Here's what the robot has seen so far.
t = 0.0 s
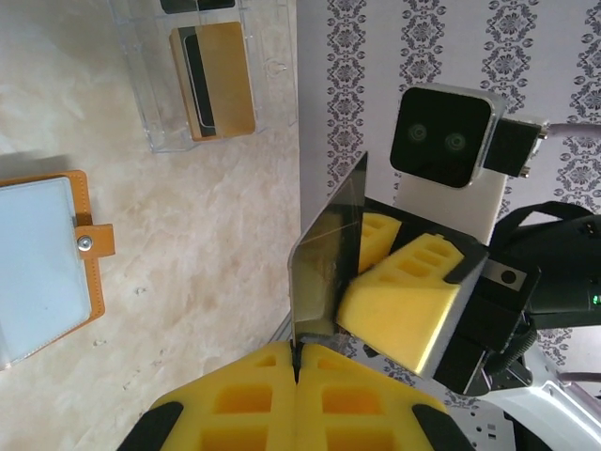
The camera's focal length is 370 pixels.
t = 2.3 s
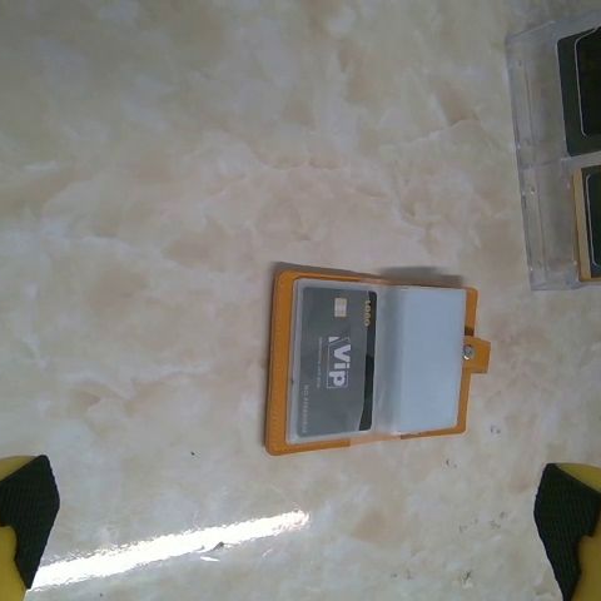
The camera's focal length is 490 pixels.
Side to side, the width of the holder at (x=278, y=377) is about 10.3 cm.
